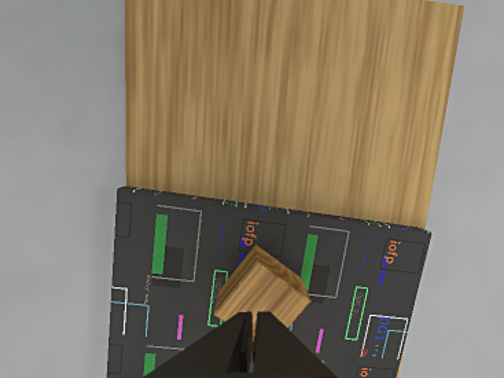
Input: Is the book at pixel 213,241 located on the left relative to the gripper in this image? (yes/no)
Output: Yes
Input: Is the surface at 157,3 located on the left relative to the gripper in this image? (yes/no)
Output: Yes
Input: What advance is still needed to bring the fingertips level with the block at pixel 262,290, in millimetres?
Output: In the pointing direction, the distance still to close between the jaws and the block at pixel 262,290 is 56 mm.
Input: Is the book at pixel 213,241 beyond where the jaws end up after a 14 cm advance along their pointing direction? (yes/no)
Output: No
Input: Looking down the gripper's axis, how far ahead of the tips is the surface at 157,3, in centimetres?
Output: Looking down the gripper's axis, the fingertips are behind the surface at 157,3 by 10.8 cm.
